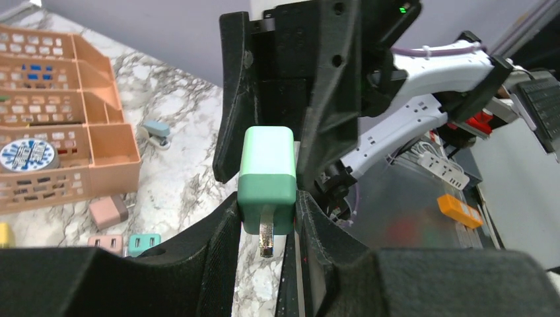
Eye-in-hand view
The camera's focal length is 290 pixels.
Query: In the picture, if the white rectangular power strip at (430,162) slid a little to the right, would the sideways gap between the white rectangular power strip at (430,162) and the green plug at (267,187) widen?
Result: Yes
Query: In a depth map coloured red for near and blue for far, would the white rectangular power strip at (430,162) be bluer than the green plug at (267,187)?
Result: Yes
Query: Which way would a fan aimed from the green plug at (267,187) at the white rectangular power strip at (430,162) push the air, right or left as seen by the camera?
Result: Right
